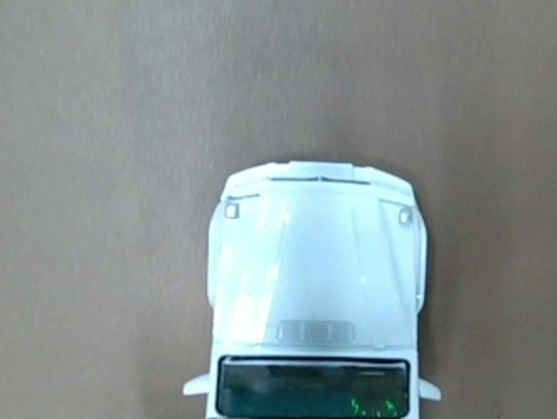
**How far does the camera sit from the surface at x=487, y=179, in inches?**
6.5

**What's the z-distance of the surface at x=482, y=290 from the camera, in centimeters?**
16.7

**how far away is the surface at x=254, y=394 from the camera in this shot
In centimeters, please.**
13.2

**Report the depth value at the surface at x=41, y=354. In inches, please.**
7.0

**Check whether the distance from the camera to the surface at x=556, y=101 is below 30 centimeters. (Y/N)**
Y

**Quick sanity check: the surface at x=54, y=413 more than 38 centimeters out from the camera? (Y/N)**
N

